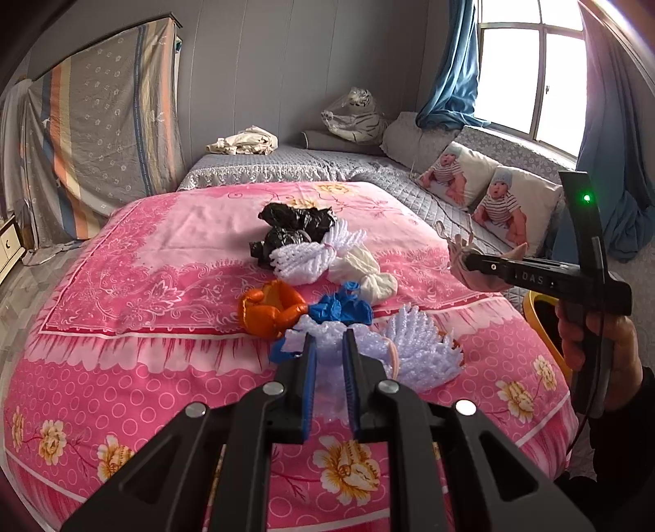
Q: Are the camera and the spot at pixel 202,415 separated by more than 100 millimetres? Write 1 for yes and 0 for no.
A: 0
Q: Depth comparison between the spot at pixel 257,396 and the spot at pixel 284,71: which is farther?
A: the spot at pixel 284,71
Q: what depth is the spot at pixel 252,175 at
A rough figure will do. Don't use digits.
A: one thousand two hundred nineteen millimetres
Q: Report the depth value at the spot at pixel 214,245. A rough figure will do. Don't use digits.
A: three hundred fifty-three millimetres
